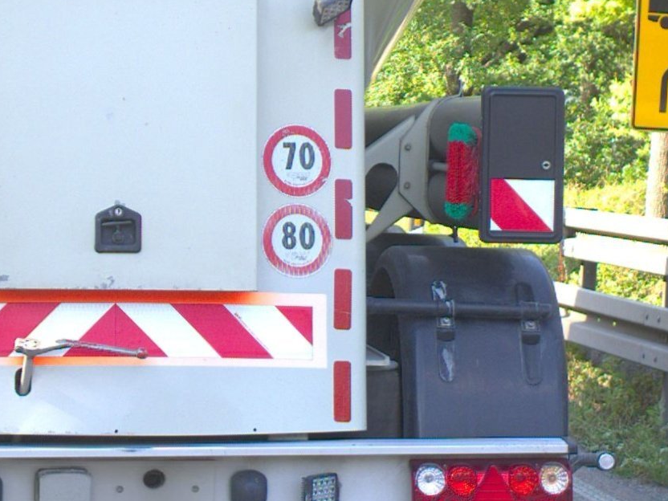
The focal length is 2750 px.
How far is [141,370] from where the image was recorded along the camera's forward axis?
23.3 feet

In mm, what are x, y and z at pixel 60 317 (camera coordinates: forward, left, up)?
(7106, 709, -174)

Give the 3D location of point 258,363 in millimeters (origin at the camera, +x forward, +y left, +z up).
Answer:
(7176, 197, -292)

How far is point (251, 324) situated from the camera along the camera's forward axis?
718 cm

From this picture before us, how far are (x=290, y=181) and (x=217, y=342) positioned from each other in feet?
1.53

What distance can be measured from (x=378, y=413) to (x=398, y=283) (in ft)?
2.57

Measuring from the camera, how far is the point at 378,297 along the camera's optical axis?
7245mm

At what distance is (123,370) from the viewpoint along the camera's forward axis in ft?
23.4

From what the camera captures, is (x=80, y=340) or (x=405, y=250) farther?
(x=405, y=250)

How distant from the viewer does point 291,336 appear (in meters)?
7.20

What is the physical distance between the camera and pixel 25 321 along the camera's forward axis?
7.12m

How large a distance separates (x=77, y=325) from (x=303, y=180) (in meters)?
0.72

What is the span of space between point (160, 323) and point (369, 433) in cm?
63

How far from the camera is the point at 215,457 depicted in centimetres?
924

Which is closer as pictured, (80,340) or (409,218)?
(80,340)

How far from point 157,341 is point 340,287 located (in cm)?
53

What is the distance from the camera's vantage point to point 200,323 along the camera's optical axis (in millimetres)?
7153

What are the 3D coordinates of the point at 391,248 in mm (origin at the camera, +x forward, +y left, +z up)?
(8563, -177, 7)

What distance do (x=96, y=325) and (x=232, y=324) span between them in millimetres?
354

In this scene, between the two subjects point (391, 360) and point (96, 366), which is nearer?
point (96, 366)

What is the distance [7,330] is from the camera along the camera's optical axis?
280 inches
